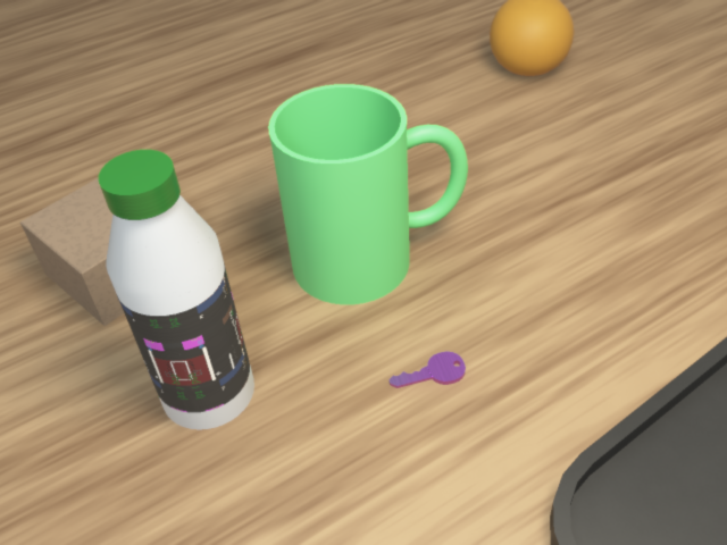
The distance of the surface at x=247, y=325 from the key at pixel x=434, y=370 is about 11.3 cm.
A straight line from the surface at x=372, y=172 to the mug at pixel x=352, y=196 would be 1.7 cm long.
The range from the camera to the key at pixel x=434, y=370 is 41.7 cm.
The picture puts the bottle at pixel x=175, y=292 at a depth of 33.3 cm.
